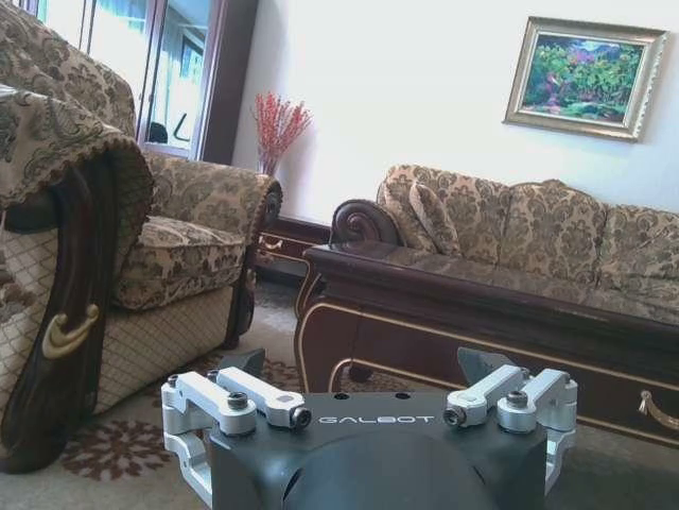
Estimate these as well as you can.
Q: Pixel (527, 260) is how far from the camera?
A: 2.36 m
Q: In this image, is pixel (372, 171) over 2 m away from the camera? Return a boolean.
A: true
Q: Determine the distance from pixel (527, 260) to pixel (599, 217).
A: 0.48 m
Q: For this image, determine the depth of pixel (448, 206).
A: 2.41 m
Q: How far off is pixel (448, 206) from pixel (128, 257)?
A: 1.89 m
